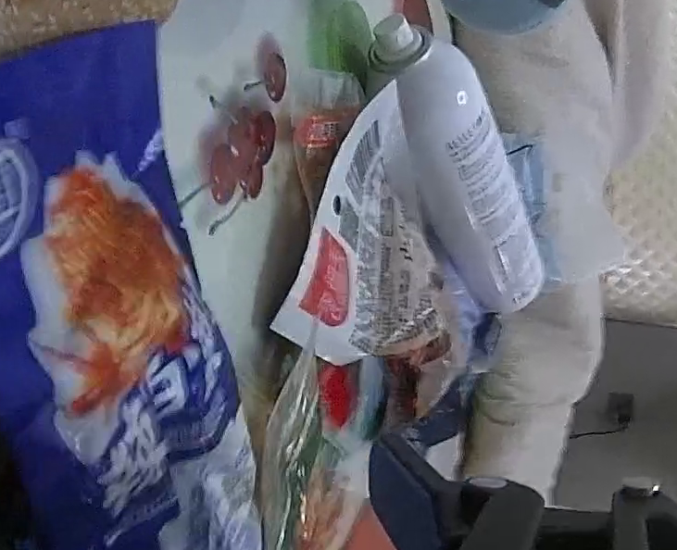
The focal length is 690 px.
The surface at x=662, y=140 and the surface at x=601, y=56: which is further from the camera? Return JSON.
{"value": "surface at x=662, y=140"}
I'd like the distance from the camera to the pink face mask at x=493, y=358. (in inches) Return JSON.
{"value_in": null}
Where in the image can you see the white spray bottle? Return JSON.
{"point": [469, 168]}
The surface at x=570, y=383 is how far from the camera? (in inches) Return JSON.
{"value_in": 29.2}
